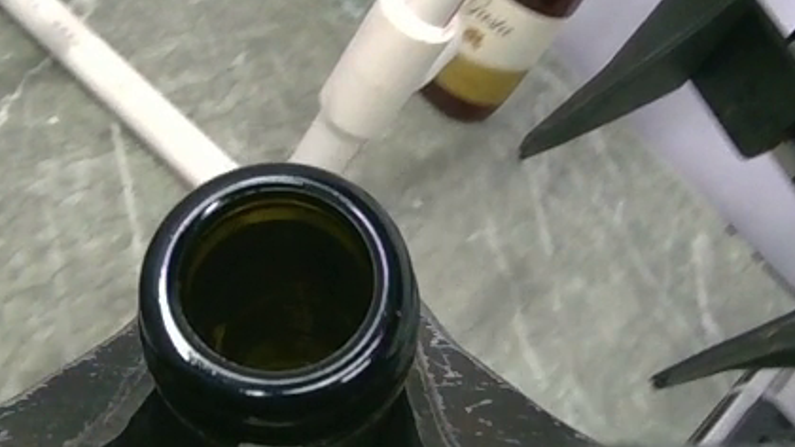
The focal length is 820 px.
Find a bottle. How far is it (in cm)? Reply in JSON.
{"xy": [277, 273], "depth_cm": 11.5}
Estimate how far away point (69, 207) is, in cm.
41.3
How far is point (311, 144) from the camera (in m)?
0.376
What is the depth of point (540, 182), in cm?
58.6
